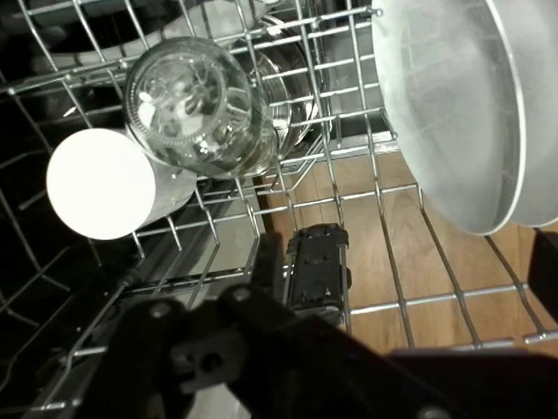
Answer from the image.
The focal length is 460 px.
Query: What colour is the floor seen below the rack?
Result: The floor is a light brown wood colour.
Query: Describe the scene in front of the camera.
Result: The camera looks down into a dish rack with some clear glassware and a round white item on the left, and pale, plate-like dishes on the right. Dark parts, probably belonging to the gripper, fill the bottom edge of the view.
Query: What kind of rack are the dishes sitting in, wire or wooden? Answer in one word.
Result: Wire
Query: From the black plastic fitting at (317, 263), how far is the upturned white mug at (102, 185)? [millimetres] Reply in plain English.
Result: Straight-line distance, the black plastic fitting at (317, 263) to the upturned white mug at (102, 185): 180 mm.
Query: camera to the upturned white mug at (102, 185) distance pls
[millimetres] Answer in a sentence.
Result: Measured from the camera, the upturned white mug at (102, 185) is 349 mm away.
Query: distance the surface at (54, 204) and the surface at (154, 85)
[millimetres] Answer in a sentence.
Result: The distance separating the surface at (54, 204) and the surface at (154, 85) is roughly 145 mm.
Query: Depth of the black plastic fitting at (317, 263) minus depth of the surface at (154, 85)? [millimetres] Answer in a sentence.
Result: Along the optical axis, the black plastic fitting at (317, 263) lies beyond the surface at (154, 85) by 126 mm.
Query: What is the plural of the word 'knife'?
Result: Knives
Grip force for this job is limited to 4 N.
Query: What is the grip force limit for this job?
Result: 4 N
